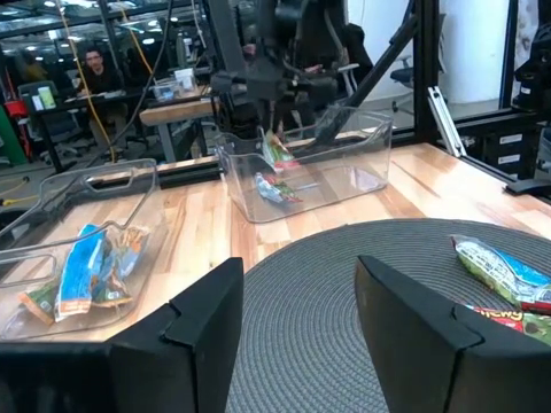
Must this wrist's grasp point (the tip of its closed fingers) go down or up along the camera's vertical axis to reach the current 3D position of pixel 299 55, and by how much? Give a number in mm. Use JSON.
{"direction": "up", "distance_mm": 212}

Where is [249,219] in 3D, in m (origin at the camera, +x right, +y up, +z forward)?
(-0.037, -0.019, 0.527)

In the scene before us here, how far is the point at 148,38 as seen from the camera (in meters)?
3.251

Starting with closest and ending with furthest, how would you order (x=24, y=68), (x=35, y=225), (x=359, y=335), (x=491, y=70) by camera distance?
1. (x=359, y=335)
2. (x=35, y=225)
3. (x=491, y=70)
4. (x=24, y=68)

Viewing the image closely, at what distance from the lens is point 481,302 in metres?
0.324

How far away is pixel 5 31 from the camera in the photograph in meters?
3.437

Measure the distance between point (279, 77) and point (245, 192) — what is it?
0.513ft

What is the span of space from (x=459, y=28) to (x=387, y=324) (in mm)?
3873

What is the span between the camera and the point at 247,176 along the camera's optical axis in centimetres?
49.1

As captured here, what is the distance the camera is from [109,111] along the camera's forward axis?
10.747 feet

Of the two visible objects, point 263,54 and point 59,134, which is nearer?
point 263,54

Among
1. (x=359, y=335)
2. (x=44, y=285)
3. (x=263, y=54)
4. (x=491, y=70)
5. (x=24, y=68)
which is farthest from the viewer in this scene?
(x=24, y=68)

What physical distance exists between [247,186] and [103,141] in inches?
132.10

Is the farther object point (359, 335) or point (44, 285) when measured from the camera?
point (44, 285)

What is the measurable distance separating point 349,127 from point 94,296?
462mm

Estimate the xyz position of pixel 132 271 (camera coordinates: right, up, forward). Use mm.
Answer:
(-169, -77, 434)

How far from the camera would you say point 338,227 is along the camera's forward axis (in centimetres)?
48.4

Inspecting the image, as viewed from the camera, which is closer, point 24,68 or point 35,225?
point 35,225

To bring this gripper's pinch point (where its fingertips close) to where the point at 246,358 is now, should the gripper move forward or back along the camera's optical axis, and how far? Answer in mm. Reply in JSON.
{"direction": "forward", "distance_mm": 190}

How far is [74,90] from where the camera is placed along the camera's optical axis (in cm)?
348.1

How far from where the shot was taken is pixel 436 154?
700 mm

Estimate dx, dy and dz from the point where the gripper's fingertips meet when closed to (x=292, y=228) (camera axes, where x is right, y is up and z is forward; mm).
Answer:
(14, -10, 395)

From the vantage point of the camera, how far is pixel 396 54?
2.225 ft

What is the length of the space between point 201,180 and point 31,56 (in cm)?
376.9

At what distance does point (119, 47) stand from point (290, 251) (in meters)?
3.461

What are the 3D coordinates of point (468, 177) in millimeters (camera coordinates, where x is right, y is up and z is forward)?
(301, 45, 582)

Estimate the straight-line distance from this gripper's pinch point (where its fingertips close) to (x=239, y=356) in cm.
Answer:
22.2
